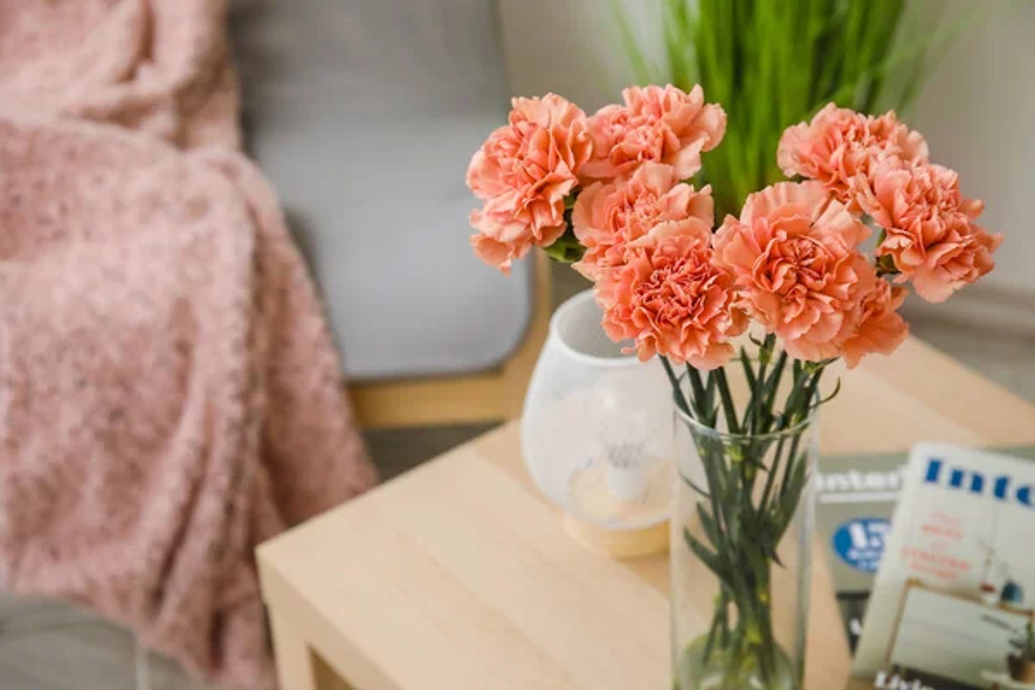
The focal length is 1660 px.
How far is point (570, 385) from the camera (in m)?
0.935
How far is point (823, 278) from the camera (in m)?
0.660
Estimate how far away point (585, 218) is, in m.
0.718
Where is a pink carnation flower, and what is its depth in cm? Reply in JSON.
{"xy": [796, 264], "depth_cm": 66.4}
